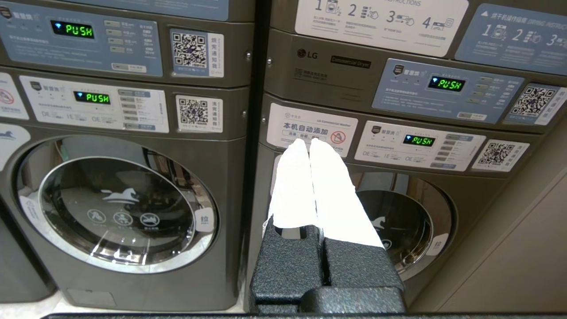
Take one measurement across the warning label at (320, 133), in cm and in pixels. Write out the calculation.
True size ≈ 19.0 cm
Edge pixels: (268, 123), (352, 139)
Size in the image = sqrt((352 - 268)^2 + (139 - 123)^2) = 86 px
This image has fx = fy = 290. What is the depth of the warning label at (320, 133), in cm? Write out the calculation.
Depth = focal length * true size / size in the image = 290 * 19.0 / 86 = 64.1 cm
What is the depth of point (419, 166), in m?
0.693
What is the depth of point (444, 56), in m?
0.536
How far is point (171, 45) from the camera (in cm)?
54.9
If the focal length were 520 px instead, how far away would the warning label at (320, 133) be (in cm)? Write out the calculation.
Depth = focal length * true size / size in the image = 520 * 19.0 / 86 = 114.9 cm
